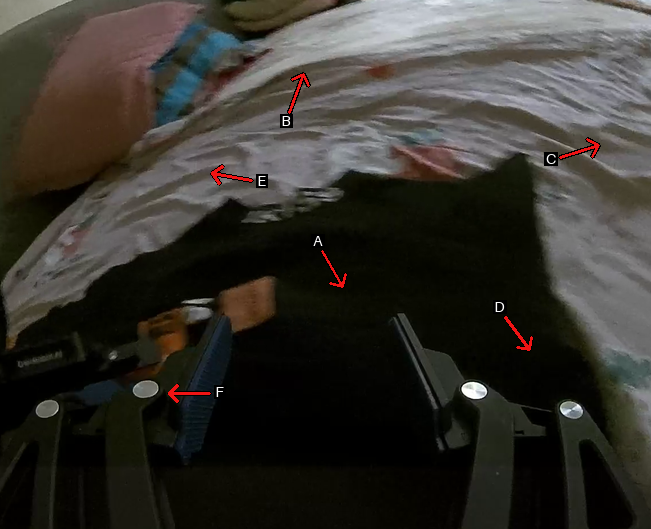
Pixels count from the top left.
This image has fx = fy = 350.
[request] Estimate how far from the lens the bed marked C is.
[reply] 222 millimeters
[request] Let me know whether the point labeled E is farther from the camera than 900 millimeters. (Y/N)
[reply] N
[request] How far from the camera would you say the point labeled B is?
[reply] 552 millimeters
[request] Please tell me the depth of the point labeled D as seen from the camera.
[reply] 153 millimeters
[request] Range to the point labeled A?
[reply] 233 millimeters
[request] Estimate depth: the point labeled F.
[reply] 77 millimeters
